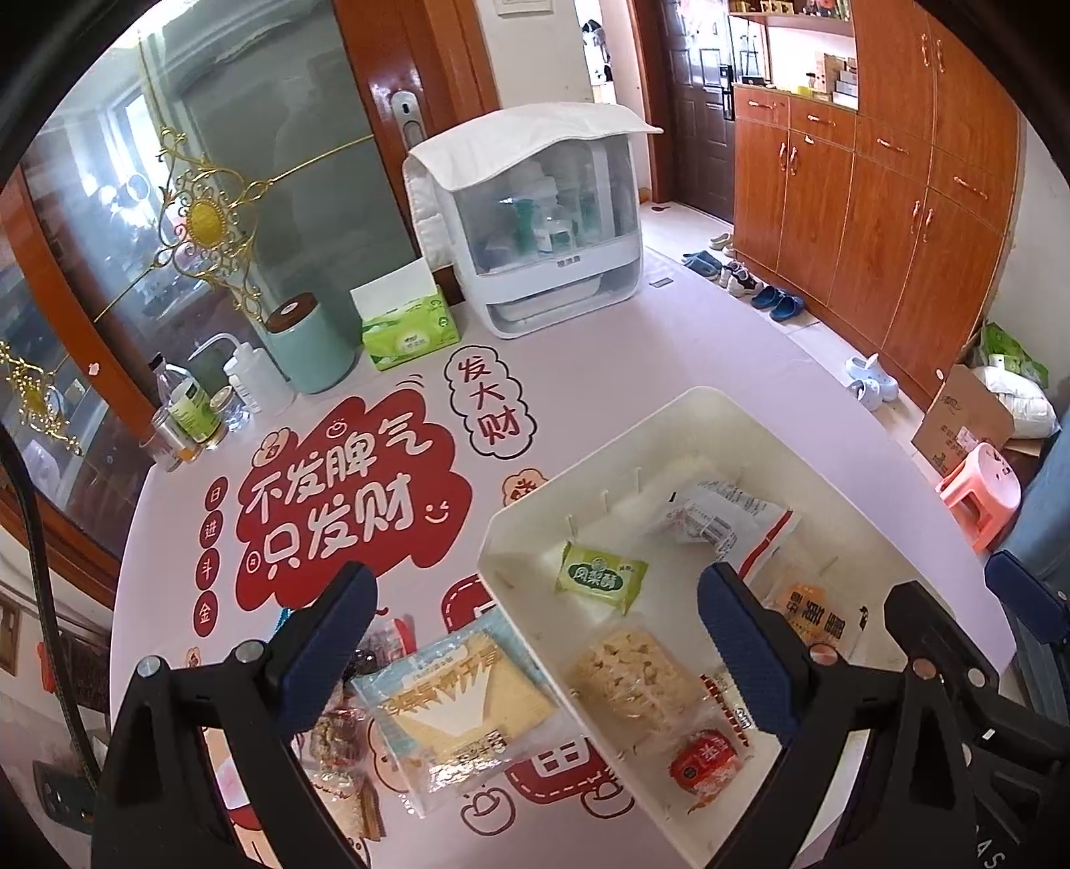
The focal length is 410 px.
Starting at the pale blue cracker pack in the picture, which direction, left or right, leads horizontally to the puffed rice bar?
Right
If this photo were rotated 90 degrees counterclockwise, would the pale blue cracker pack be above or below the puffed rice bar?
Below
